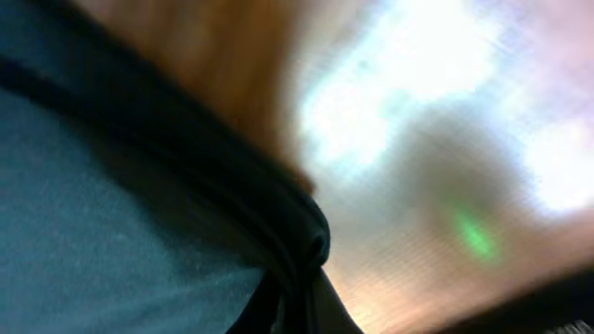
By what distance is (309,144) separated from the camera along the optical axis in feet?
0.267

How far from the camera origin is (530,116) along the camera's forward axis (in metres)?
0.080

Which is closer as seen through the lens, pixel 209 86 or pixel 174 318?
pixel 209 86

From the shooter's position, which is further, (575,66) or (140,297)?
(140,297)

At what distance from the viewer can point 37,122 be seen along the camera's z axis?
7.4 cm

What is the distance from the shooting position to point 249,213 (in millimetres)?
96

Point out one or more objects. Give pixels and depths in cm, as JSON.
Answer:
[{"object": "bunched hem", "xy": [292, 218], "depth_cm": 9.9}]

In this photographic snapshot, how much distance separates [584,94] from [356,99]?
0.194 feet

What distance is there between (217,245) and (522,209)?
10.9cm

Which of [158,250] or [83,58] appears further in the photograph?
[158,250]

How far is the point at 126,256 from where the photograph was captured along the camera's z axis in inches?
4.17

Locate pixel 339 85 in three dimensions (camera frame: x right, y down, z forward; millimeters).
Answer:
(11, -19, 71)

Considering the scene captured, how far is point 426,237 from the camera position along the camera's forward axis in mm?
115

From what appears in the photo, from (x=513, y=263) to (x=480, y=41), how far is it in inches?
4.45

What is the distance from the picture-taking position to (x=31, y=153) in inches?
3.11

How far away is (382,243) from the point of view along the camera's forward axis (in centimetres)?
11.5

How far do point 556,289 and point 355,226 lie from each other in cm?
9.4

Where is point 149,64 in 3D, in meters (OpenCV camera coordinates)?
(-0.031, -0.022, 0.065)
